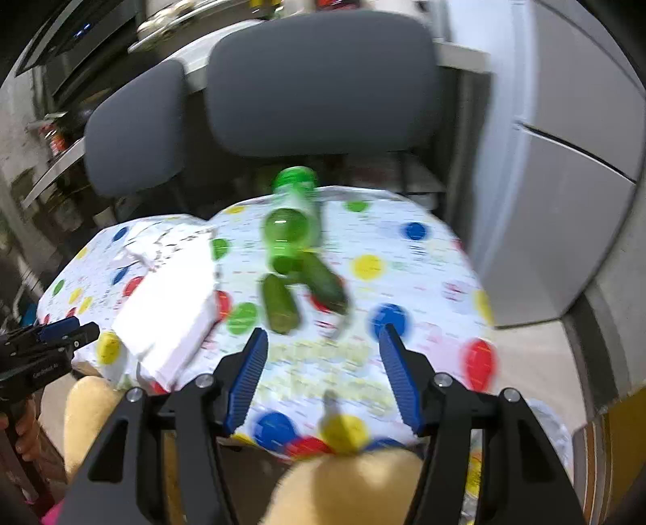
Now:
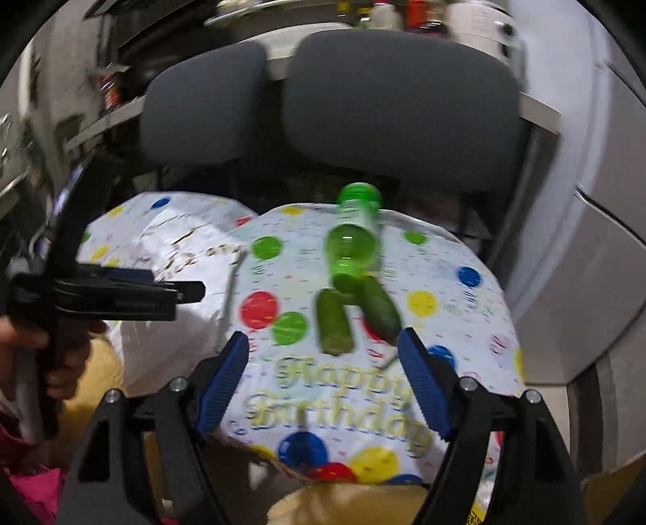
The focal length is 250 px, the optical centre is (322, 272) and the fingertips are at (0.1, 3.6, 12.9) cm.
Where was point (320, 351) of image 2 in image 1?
[271, 333]
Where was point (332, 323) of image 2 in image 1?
[276, 304]
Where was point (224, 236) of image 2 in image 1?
[178, 250]
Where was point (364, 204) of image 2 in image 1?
[296, 186]
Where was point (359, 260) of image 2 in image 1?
[296, 240]
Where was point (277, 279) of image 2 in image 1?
[228, 276]
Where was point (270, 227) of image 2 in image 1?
[216, 230]
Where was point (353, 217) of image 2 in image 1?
[284, 201]
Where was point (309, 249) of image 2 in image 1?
[253, 242]
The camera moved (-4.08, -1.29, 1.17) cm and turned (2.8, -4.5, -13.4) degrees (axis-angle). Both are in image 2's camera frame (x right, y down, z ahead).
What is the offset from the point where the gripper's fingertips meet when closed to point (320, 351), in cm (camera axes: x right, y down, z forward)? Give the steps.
In image 1: (271, 333)
Lens distortion: small
With the camera's turn undone = (271, 333) rotated by (-2.8, 4.5, 13.4) degrees = (276, 334)
Shift in x = 276 - 320 = -44 px
Pixels from centre = 276 - 322 = -46 px
Depth = (focal length * move right - pixels from centre * move ahead) / shift = (250 * (-4.08) - (-46) * 1.17) / (-44) = (-1020 - (-53.82)) / (-44) = -966.18 / (-44) = 22.0 cm
Right of the camera ≈ -0.2 cm
Down from the camera ≈ 7.2 cm
Offset = (right, down, depth) - fingertips = (-0.2, 7.2, 22.0) - (0.1, 3.6, 12.9) = (-0.3, 3.6, 9.1) cm
Between the fingers? no
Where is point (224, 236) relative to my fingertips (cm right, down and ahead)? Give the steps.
In image 1: (178, 250)
Lens distortion: too large to triangulate
Depth ≈ 32.1 cm
Right of the camera ≈ -13.3 cm
Down from the camera ≈ -4.9 cm
Offset = (right, down, depth) - fingertips = (-13.3, -4.9, 32.1) - (0.1, 3.6, 12.9) = (-13.4, -8.5, 19.2) cm
Between the fingers? no
